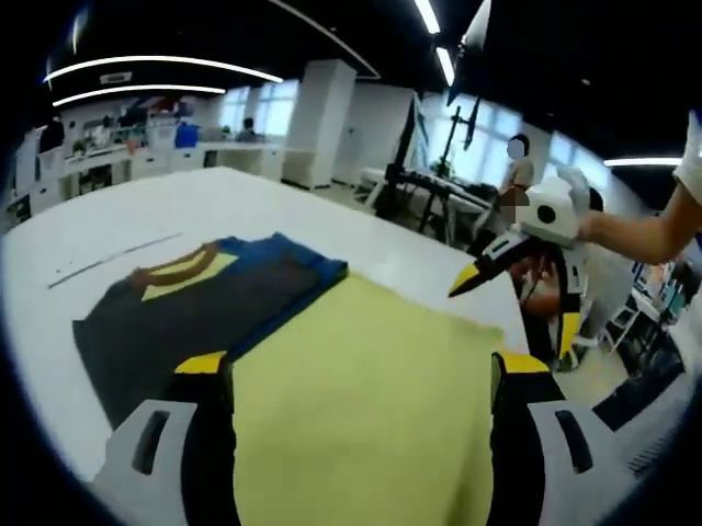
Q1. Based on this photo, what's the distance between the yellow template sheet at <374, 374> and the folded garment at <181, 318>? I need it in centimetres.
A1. Estimated: 19.1 cm.

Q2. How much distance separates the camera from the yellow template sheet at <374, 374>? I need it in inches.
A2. Approximately 7.4 in.

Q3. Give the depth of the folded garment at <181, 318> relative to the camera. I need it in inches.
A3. The camera is 6.7 in from the folded garment at <181, 318>.

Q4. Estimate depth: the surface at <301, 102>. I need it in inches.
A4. 137.3 in.

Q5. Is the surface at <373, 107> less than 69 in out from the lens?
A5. nope

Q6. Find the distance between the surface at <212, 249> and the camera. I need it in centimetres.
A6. I'd say 28.3 cm.

